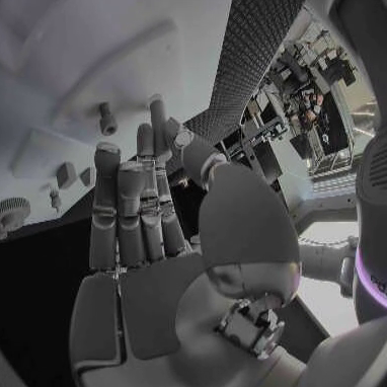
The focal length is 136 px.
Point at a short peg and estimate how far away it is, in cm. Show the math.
Position in the image: (107, 119)
Edge pixels: (106, 102), (108, 134)
Span in the image = √((108 - 106)² + (134 - 102)²) = 32 px
Real span ≈ 2.2 cm
Depth = focal length × real span / span in the image = 136 × 2.2 / 32 = 9.4 cm
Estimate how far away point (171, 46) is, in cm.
8.6
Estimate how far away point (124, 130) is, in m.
0.142
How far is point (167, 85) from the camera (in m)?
0.124
